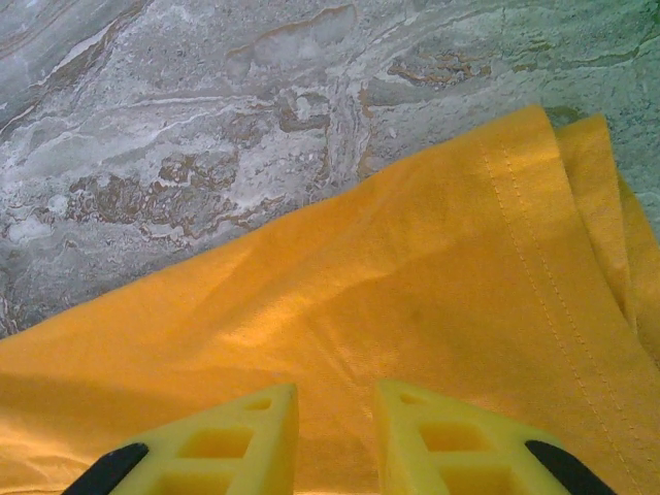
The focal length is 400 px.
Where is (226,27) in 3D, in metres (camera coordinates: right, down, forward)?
(-0.053, -0.111, 0.202)

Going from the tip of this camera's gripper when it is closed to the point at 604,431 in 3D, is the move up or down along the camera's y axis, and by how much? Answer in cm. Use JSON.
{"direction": "down", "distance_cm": 2.2}

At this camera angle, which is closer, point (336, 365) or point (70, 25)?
point (336, 365)

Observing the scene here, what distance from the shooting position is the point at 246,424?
72 millimetres

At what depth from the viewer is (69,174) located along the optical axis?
9.39 inches

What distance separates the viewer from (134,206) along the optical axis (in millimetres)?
219

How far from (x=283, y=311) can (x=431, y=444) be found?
0.10 meters

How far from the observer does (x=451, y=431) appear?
0.237ft

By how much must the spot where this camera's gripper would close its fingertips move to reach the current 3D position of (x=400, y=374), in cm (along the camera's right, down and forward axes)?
(2.5, 1.3, 5.9)

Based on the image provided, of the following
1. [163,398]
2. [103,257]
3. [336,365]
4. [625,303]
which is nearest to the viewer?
[625,303]

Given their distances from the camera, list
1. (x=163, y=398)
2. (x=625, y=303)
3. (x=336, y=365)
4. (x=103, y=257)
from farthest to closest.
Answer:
(x=103, y=257), (x=163, y=398), (x=336, y=365), (x=625, y=303)

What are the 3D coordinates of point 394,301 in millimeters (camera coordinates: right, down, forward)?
(24, 20, 152)

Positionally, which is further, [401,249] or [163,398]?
[163,398]

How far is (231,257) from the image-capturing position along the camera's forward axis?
0.596 ft

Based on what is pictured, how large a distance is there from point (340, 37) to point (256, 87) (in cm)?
4.6

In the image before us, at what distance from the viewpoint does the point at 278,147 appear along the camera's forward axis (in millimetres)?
188

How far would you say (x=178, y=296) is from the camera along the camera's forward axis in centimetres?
19.1

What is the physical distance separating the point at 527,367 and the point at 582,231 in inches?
1.94

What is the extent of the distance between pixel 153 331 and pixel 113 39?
0.17 meters

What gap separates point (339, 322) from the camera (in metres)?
0.16

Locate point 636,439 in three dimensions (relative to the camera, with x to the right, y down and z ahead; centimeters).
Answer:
(9.4, 5.9, 12.3)

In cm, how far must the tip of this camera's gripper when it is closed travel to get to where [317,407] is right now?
7.9

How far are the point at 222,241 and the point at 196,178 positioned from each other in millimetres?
36

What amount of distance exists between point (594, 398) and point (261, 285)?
0.13 meters

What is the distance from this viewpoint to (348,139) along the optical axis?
17.6 cm

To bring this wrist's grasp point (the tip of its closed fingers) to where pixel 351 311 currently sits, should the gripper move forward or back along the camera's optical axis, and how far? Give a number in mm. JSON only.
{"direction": "forward", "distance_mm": 64}

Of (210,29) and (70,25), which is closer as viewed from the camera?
(210,29)
